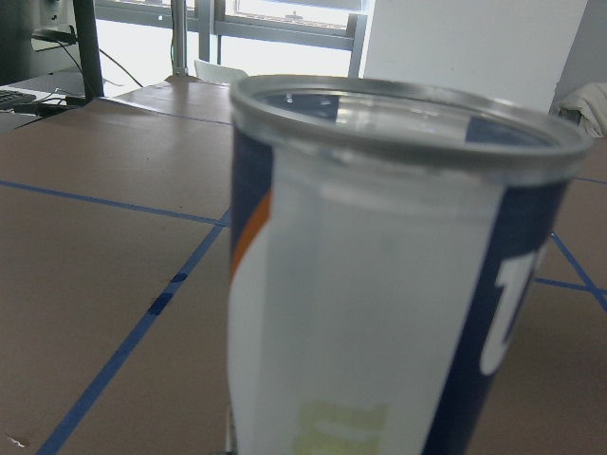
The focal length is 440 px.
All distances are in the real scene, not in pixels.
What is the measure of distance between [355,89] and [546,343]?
0.970ft

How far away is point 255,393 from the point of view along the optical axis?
0.151 meters

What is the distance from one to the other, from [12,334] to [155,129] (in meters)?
0.522

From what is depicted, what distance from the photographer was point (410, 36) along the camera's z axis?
7.004ft

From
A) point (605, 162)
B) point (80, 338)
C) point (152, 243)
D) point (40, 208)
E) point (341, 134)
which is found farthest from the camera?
point (605, 162)

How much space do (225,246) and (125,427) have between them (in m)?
0.215

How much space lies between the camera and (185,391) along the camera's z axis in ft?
0.932

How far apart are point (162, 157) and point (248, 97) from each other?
0.545 meters

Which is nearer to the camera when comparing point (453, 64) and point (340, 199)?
point (340, 199)

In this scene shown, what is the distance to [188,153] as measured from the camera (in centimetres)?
68.1

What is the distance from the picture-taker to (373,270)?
131mm

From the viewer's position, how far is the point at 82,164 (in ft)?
1.941

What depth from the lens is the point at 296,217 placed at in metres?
0.129

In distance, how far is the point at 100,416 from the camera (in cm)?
26.1

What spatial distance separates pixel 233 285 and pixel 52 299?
261mm

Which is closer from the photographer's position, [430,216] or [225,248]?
[430,216]

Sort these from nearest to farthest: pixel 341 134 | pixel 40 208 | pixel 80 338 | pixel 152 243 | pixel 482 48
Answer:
1. pixel 341 134
2. pixel 80 338
3. pixel 152 243
4. pixel 40 208
5. pixel 482 48

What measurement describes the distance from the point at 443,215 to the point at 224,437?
0.198m

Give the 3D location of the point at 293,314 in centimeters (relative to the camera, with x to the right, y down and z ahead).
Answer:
(-0.3, 2.6, 13.5)

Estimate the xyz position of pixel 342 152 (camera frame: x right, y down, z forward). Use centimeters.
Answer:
(1.1, -2.2, 12.3)

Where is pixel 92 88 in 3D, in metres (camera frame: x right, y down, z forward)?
(-0.463, -0.309, 0.964)

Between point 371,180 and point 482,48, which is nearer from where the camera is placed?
point 371,180

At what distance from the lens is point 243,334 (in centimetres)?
15.0
